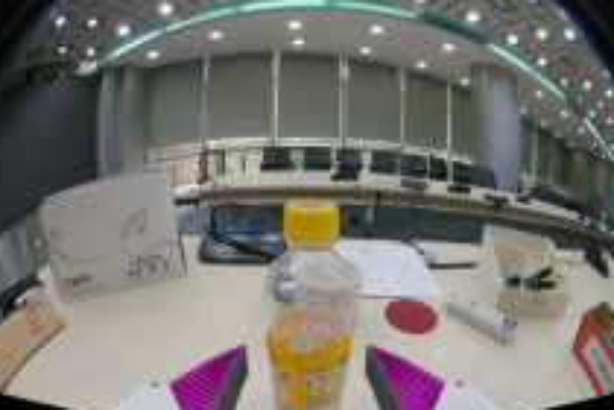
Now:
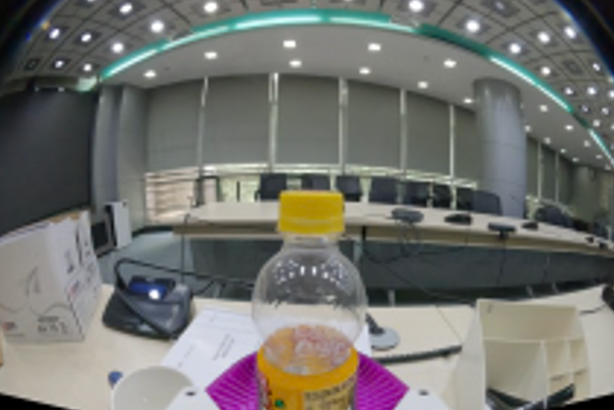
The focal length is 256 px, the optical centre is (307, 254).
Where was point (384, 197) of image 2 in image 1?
[384, 169]
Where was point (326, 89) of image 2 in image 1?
[326, 67]
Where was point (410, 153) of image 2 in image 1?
[408, 129]
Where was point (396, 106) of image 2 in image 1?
[395, 85]
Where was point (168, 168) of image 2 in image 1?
[171, 144]
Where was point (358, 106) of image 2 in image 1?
[358, 84]
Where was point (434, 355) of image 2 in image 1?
[460, 266]
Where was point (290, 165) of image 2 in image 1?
[293, 139]
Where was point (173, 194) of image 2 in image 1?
[177, 170]
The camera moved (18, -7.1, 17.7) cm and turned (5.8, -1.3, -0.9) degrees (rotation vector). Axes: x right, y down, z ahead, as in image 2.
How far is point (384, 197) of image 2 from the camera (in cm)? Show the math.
Same point in image 1: (384, 169)
Lens distortion: small
With the camera's turn undone = (384, 169) rotated by (-5.8, 1.3, 0.9) degrees = (389, 198)
Parallax in x = 389 − 384 = 5 px, too small to triangulate
Depth ≈ 441.1 cm
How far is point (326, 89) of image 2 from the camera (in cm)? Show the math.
Same point in image 1: (326, 67)
Lens distortion: too large to triangulate
Depth ≈ 423.6 cm
